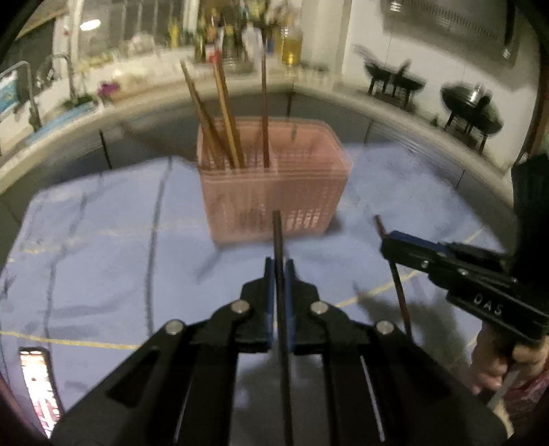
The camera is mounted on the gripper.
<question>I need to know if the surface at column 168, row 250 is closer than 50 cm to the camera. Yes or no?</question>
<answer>yes</answer>
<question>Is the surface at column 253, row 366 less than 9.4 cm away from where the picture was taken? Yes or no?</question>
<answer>no</answer>
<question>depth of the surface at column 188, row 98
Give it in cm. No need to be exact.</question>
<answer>51 cm</answer>
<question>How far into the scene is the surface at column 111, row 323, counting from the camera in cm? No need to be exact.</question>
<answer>15 cm</answer>
